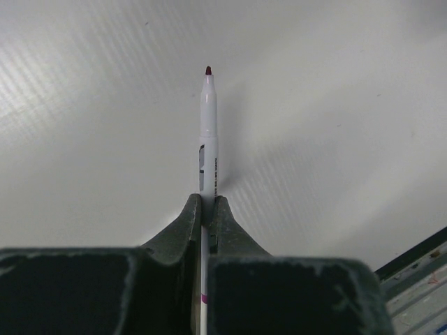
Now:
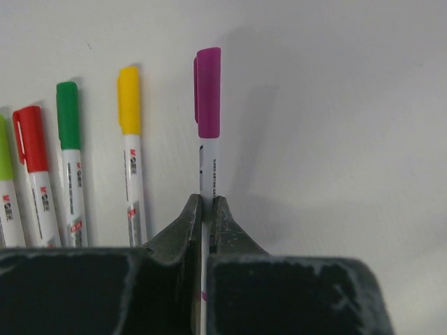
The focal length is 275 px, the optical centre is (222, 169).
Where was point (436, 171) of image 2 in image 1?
out of view
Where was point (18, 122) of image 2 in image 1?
out of view
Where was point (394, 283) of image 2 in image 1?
out of view
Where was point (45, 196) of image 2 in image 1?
out of view
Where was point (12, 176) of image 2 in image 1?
out of view
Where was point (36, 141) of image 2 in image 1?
out of view
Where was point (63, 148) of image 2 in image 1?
out of view
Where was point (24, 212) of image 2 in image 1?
out of view
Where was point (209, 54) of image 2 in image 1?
moved
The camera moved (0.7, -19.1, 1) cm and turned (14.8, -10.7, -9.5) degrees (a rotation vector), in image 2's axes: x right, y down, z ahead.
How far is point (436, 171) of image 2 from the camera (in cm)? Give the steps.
In image 1: out of view, so can't triangulate
Depth ≈ 17.4 cm
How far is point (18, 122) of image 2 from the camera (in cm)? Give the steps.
In image 1: out of view, so can't triangulate
Depth ≈ 16.4 cm
